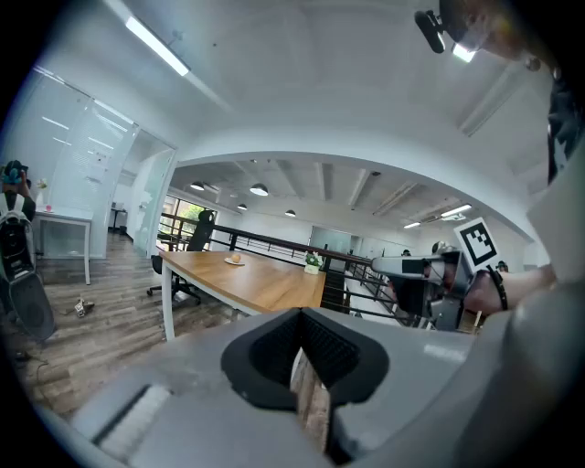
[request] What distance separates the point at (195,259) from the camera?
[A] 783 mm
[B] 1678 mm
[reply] A
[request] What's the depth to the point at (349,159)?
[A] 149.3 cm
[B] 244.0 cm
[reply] A
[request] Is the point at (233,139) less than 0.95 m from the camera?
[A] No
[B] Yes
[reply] A
